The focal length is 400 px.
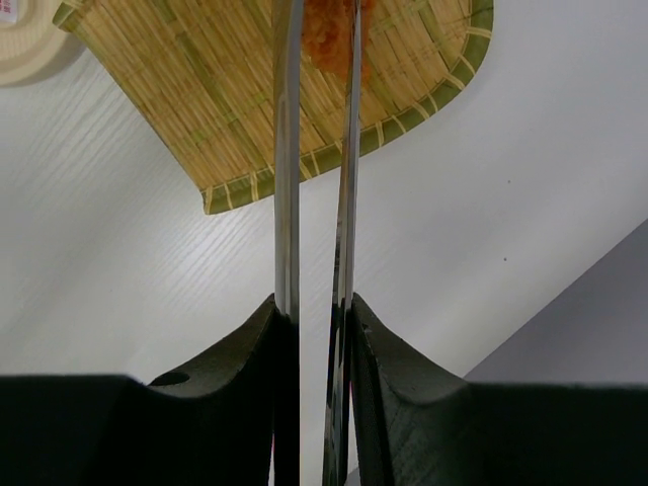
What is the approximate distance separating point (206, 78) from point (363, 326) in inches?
7.23

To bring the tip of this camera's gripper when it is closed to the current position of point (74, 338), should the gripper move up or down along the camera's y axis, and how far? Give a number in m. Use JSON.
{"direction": "down", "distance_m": 0.048}

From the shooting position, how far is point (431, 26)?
236 mm

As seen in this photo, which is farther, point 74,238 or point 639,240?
point 639,240

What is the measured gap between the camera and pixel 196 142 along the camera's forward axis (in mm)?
232

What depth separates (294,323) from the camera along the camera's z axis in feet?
0.406

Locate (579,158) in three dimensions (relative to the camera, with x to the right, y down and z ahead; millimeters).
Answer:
(203, -70, 311)

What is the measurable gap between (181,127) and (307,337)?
189 mm

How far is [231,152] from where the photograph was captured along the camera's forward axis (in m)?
0.237

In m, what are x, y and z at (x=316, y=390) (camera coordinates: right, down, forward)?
(-0.007, 0.129, 0.354)

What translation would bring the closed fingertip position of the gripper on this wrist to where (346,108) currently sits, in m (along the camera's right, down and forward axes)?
(0.018, -0.104, 0.092)

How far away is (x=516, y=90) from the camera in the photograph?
0.280 meters

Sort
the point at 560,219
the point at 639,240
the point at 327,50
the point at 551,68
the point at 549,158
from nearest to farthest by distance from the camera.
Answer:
the point at 327,50 < the point at 551,68 < the point at 549,158 < the point at 560,219 < the point at 639,240

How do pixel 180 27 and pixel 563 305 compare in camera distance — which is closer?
pixel 180 27

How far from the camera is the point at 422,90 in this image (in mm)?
242

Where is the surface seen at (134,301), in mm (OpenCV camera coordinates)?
(-139, 40, 289)

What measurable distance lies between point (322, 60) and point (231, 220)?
0.130 metres

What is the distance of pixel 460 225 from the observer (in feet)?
1.033

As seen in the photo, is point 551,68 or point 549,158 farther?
point 549,158

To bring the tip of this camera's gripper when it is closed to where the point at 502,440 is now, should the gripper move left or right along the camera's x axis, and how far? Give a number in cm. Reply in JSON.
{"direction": "right", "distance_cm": 1.8}

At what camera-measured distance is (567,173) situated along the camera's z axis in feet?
1.033

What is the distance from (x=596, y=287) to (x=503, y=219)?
13.2cm

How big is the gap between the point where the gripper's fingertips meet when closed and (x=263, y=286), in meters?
0.161

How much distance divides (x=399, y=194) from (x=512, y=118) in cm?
9.9

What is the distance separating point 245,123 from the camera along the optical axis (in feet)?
0.777

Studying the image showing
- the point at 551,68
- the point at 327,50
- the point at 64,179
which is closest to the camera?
the point at 327,50

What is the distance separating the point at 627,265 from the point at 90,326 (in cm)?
45.9
